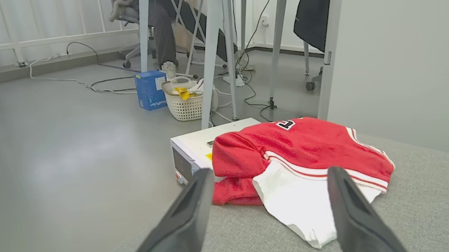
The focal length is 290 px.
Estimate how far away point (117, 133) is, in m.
1.260
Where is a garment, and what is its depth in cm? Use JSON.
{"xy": [274, 158], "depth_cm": 32.9}
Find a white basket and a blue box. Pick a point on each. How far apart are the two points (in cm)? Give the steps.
White basket: pixel (185, 109), depth ≈ 130.0 cm
Blue box: pixel (151, 79), depth ≈ 141.7 cm
Offset across the image ≈ 26.4 cm
Depth offset = 141.7 - 130.0 = 11.7 cm
Total distance = sqrt(offset across the image^2 + depth offset^2) = sqrt(26.4^2 + 11.7^2) = 28.9 cm
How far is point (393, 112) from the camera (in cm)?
66.9
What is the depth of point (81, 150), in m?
1.126
